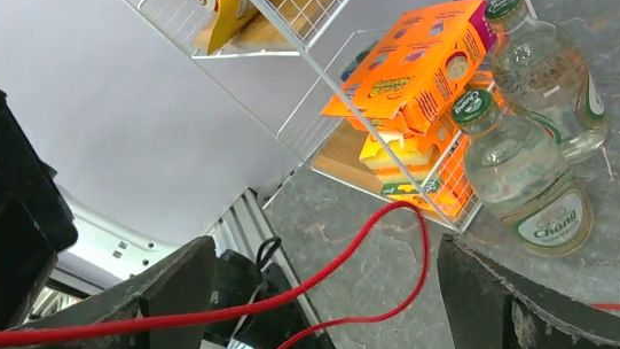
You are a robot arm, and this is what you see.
So how far is the bottle at pixel (520, 177) from the orange box at pixel (410, 78), in m? Format: JSON
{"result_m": 0.129}
Jaw opening for the bottle at pixel (520, 177), in m? Format: JSON
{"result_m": 0.062}
Depth reading at the orange box at pixel (410, 78), in m? Format: JSON
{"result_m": 0.374}
Compute the depth of the bottle at pixel (520, 177) in camera coordinates. Answer in m. Format: JSON
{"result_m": 0.298}
